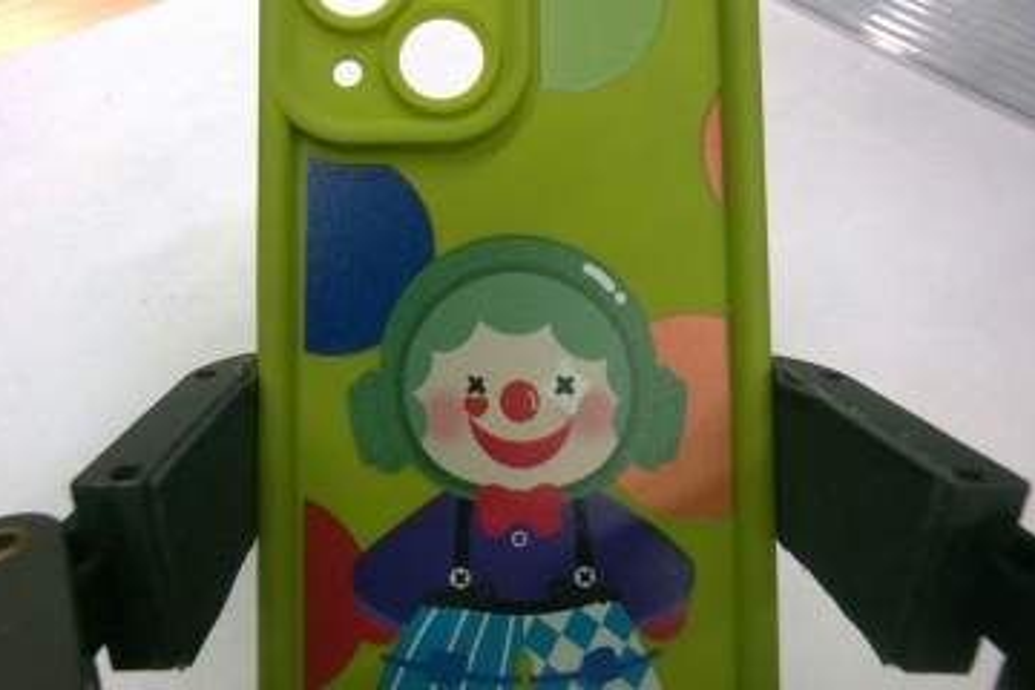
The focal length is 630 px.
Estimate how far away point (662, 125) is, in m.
0.084
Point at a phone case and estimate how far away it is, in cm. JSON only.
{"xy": [518, 513], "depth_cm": 8.3}
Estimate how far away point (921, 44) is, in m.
0.281
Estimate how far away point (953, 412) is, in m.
0.186
